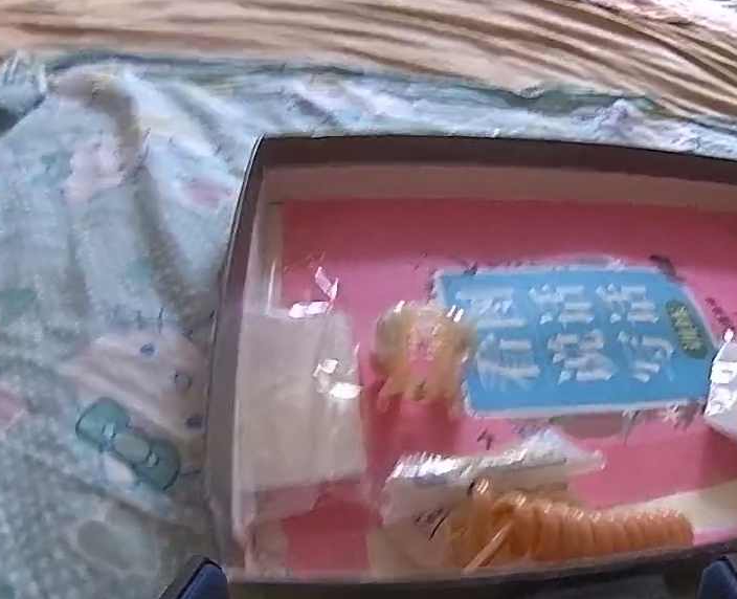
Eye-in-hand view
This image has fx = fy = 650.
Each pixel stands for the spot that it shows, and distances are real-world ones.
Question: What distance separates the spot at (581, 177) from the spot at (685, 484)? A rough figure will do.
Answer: roughly 188 mm

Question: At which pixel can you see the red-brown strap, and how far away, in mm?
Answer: I don't see any red-brown strap in this image.

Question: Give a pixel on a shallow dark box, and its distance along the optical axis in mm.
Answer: (504, 153), 328 mm

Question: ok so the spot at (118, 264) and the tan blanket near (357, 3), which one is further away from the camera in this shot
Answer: The more distant is the tan blanket near (357, 3).

